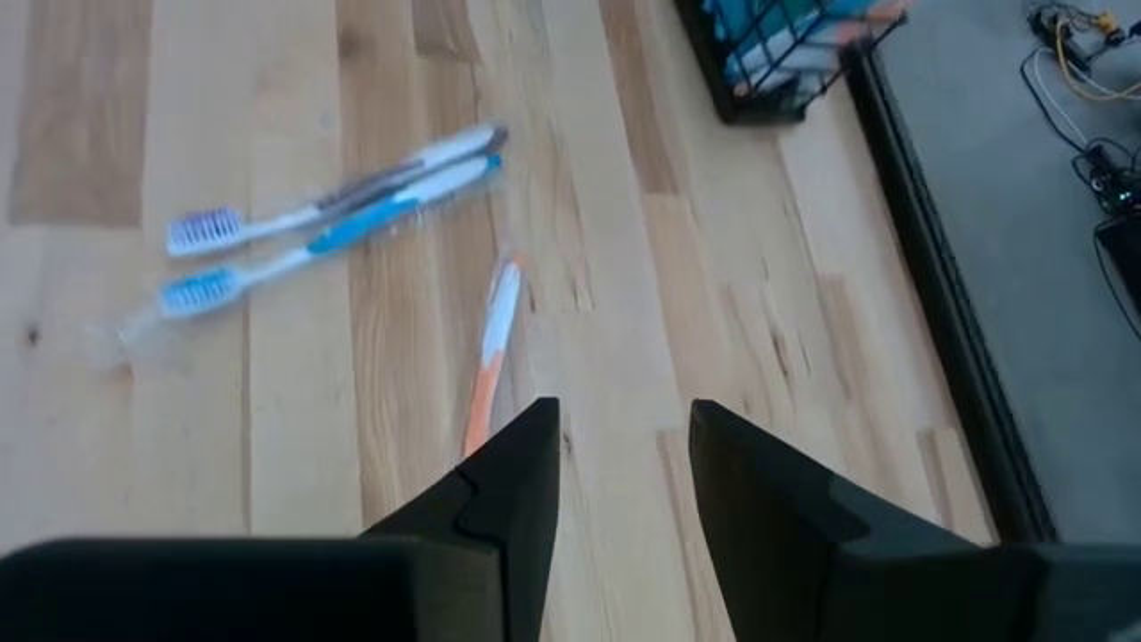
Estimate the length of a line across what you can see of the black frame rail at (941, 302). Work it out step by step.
True size ≈ 3.1 cm
Edges: (925, 309), (966, 294)
Size in the image = √((966 − 925)² + (309 − 294)²) = 44 px
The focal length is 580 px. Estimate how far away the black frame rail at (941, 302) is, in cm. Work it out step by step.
Depth = focal length × true size ÷ size in the image = 580 × 3.1 ÷ 44 = 40.9 cm
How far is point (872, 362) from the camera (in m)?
0.398
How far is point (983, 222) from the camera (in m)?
2.054
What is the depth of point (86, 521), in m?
0.220
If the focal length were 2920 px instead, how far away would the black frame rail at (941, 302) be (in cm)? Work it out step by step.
Depth = focal length × true size ÷ size in the image = 2920 × 3.1 ÷ 44 = 205.7 cm
